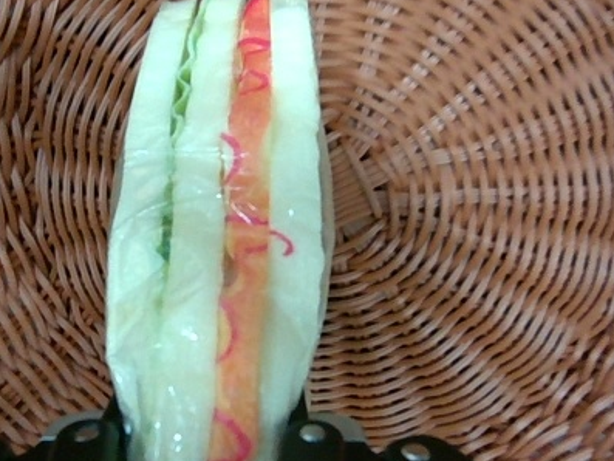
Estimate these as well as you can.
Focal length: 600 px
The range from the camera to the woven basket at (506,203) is 21 centimetres.
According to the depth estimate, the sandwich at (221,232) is 13 centimetres from the camera.
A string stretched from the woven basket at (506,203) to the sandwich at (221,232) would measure 11 centimetres.
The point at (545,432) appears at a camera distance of 22 centimetres.
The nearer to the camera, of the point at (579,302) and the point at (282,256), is the point at (282,256).
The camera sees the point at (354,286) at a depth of 22 centimetres.
